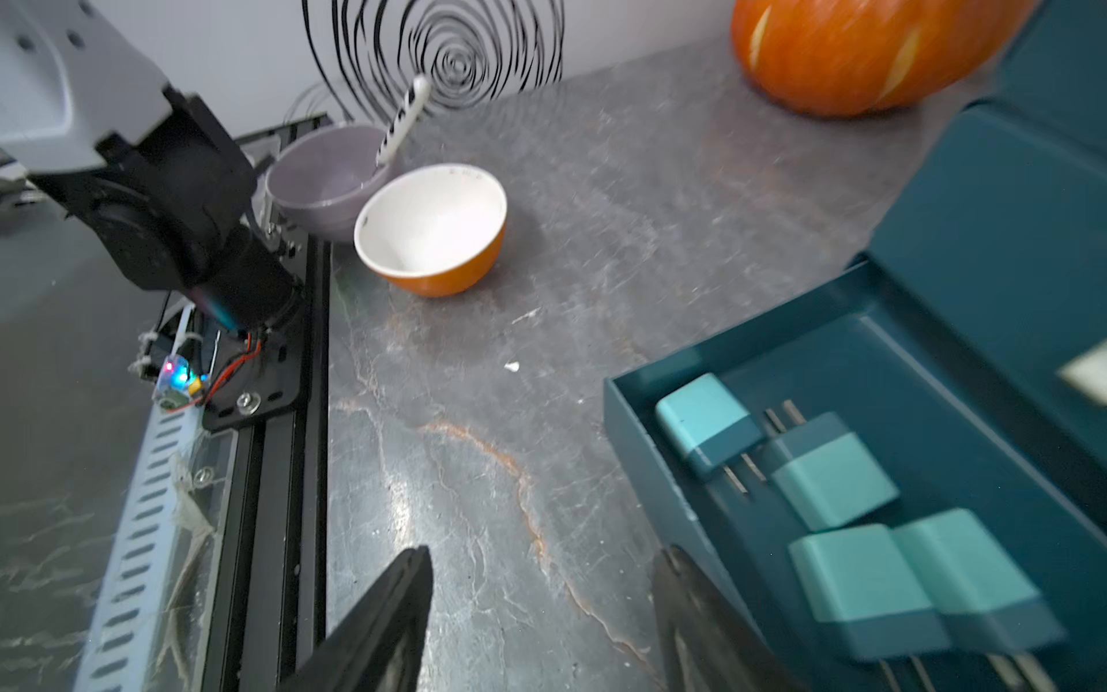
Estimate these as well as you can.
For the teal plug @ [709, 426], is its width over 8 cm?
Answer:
no
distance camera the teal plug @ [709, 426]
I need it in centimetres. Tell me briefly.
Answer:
The teal plug @ [709, 426] is at a depth of 21.3 cm.
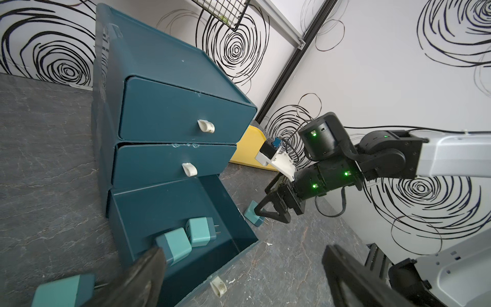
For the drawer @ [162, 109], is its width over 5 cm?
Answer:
yes
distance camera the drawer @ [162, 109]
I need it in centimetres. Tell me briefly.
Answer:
The drawer @ [162, 109] is at a depth of 19.0 cm.
